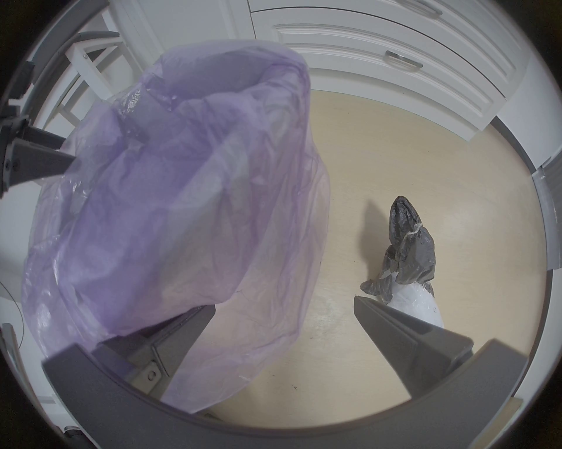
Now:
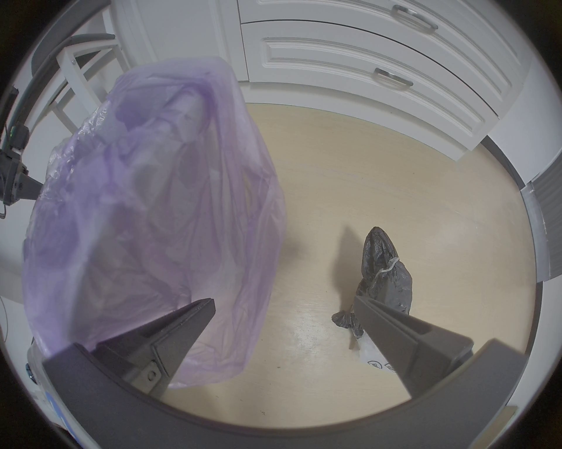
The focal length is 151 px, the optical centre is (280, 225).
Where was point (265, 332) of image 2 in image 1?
[298, 303]
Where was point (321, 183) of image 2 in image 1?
[342, 161]
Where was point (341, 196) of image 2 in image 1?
[362, 172]
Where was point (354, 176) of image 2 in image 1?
[373, 154]
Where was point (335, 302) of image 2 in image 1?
[363, 272]
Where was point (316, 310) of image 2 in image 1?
[345, 279]
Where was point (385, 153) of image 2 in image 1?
[400, 132]
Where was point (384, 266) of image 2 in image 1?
[410, 230]
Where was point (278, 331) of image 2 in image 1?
[310, 301]
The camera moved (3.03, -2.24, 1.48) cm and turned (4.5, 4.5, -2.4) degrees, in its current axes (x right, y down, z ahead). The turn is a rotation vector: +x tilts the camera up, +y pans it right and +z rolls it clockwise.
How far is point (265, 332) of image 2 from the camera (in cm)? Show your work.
In image 1: (298, 303)
Lens distortion: too large to triangulate
Depth ≈ 21.3 cm
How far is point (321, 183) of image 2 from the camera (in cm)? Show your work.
In image 1: (342, 161)
Lens distortion: too large to triangulate
Depth ≈ 30.7 cm
